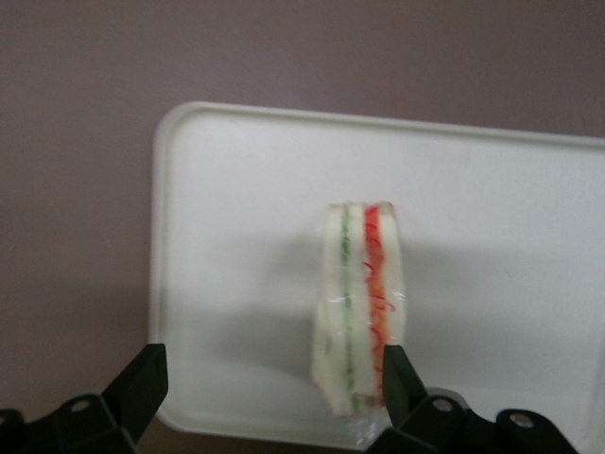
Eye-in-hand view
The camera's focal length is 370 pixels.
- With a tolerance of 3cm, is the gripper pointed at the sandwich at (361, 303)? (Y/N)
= N
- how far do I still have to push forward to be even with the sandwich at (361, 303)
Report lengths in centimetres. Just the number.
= 6.7
